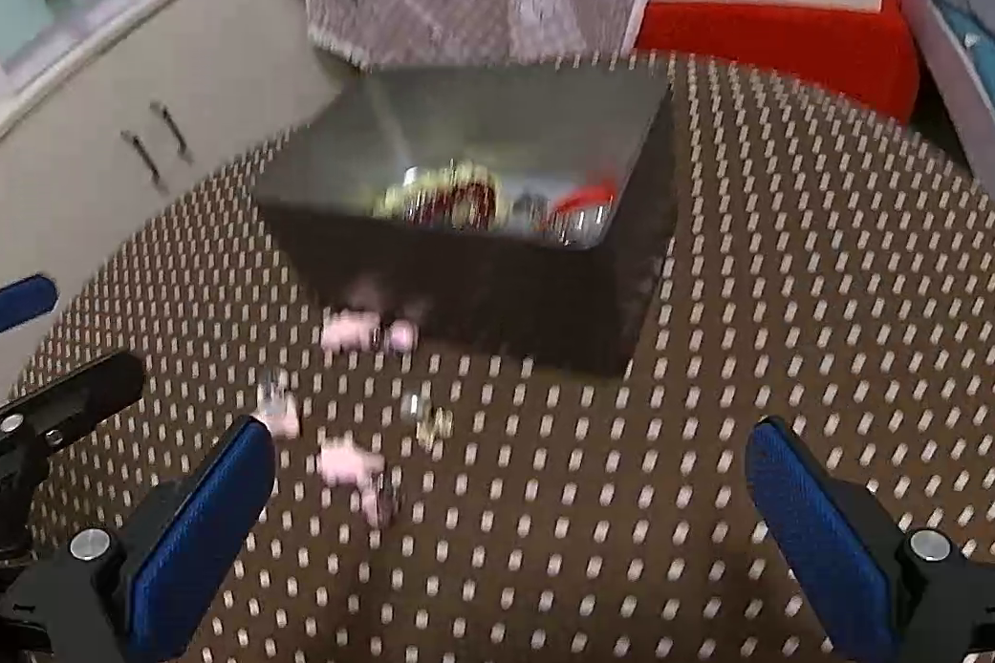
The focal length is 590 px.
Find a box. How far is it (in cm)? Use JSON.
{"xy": [549, 128], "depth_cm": 24.8}
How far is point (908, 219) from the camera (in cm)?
21.6
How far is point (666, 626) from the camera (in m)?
0.138
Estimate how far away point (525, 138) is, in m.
0.257
